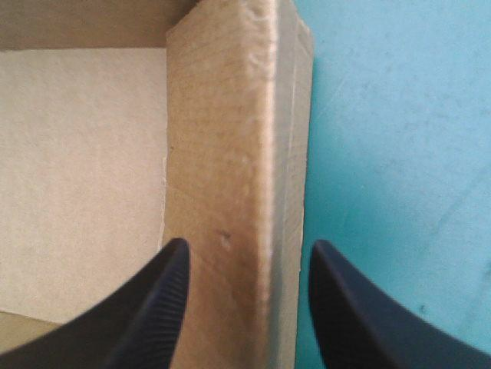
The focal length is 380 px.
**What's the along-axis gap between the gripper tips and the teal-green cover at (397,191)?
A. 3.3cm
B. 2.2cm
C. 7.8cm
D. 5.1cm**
C.

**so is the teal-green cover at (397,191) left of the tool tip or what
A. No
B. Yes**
A.

